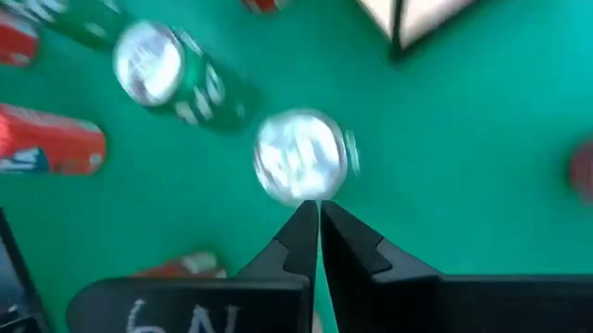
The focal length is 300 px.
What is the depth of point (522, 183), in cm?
24.7
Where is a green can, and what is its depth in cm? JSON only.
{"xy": [91, 21], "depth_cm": 33.0}
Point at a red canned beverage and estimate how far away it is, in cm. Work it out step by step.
Position in the image: (52, 143)
Edges: (51, 172), (53, 115)
Size in the image = √((53 - 51)² + (172 - 115)²) = 57 px
Actual size ≈ 5.9 cm
Distance = focal length × actual size / size in the image = 300 × 5.9 / 57 = 31.1 cm
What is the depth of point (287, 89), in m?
0.308
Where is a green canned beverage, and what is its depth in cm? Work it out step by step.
Position in the image: (173, 79)
Edges: (172, 112), (197, 43)
Size in the image = √((197 - 172)² + (112 - 43)²) = 73 px
Actual size ≈ 5.3 cm
Distance = focal length × actual size / size in the image = 300 × 5.3 / 73 = 21.8 cm
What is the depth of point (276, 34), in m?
0.315
